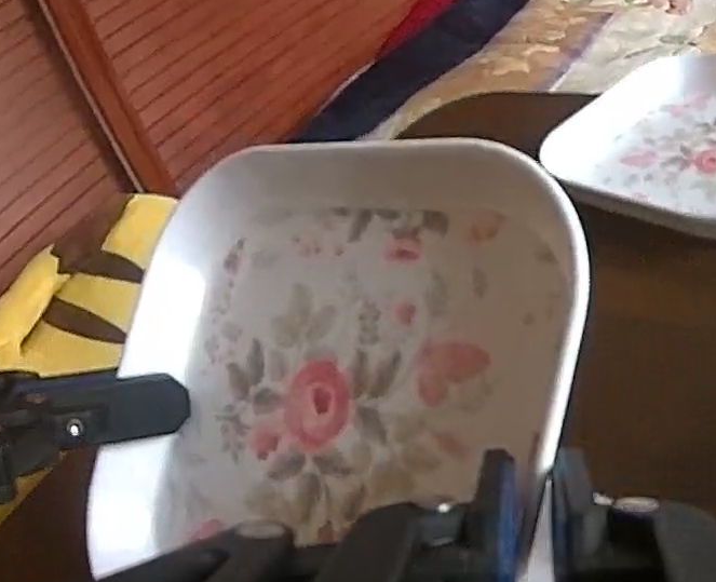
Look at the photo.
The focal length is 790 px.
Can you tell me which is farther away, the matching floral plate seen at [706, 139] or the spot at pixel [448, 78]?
the spot at pixel [448, 78]
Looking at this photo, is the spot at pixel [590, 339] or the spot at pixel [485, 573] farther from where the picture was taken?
The more distant is the spot at pixel [590, 339].
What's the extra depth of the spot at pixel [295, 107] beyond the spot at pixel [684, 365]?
by 826 millimetres
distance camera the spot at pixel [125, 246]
Depth: 720 millimetres.
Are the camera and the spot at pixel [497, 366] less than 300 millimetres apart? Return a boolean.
True
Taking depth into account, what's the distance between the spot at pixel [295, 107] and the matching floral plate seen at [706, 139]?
794 millimetres or so.
